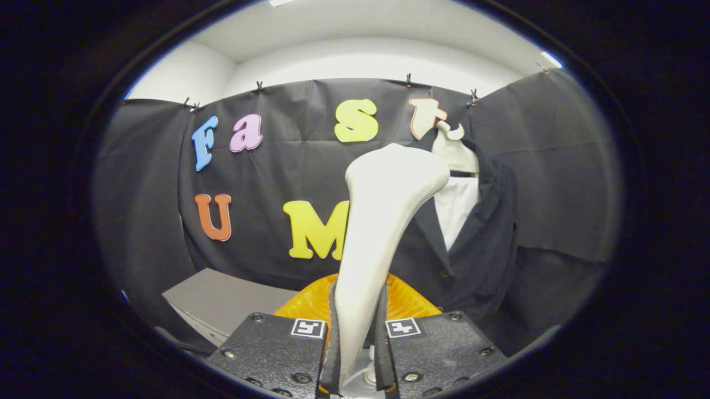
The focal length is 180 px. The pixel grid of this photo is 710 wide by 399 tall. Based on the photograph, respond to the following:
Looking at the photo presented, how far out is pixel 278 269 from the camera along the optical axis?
29.99 inches

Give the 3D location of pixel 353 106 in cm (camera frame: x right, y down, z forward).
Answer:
(-2.9, -49.6, 70.4)

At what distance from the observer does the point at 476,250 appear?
32.0cm

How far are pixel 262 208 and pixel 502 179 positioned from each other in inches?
34.79

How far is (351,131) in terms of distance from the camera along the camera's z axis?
714 millimetres

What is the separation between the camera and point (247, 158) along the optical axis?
69.6cm

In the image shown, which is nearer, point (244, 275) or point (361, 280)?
point (361, 280)

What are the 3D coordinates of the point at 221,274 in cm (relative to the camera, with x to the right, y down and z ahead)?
(-51.8, 31.0, 45.7)

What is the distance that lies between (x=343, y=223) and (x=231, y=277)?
524 mm

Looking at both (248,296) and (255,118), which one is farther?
(255,118)

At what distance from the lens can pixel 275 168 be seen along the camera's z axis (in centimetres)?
70.9

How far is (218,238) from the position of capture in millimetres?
724

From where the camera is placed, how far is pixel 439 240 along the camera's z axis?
0.309 m

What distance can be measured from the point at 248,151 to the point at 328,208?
501 mm

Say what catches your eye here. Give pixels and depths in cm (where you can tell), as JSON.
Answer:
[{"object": "dark jacket", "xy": [477, 244], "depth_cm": 32.1}, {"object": "white hanger", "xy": [455, 147]}, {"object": "black cloth wall", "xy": [288, 166], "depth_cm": 70.9}, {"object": "white shirt", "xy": [455, 213], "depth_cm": 33.9}, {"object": "white garment steamer", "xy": [383, 221]}, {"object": "grey bench", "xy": [222, 302]}]

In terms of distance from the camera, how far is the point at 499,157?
1.886 feet

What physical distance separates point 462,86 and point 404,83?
399 mm

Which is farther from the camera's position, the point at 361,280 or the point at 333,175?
the point at 333,175
